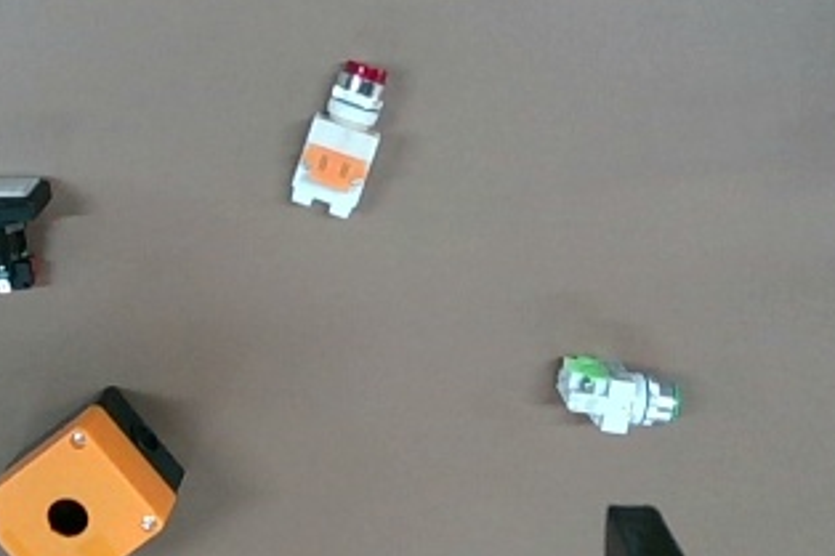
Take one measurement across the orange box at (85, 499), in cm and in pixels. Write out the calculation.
Physical size ≈ 7.7 cm
Endpoints: (40, 442), (130, 555)
Size in the image = √((130 − 40)² + (555 − 442)²) = 144 px
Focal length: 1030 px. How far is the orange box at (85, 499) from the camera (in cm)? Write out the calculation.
Depth = focal length × physical size / size in the image = 1030 × 7.7 / 144 = 55.1 cm
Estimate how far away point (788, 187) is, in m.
0.58
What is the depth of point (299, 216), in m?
0.58
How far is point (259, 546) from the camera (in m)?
0.61
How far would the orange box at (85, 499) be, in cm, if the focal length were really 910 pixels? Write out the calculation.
Depth = focal length × physical size / size in the image = 910 × 7.7 / 144 = 48.7 cm
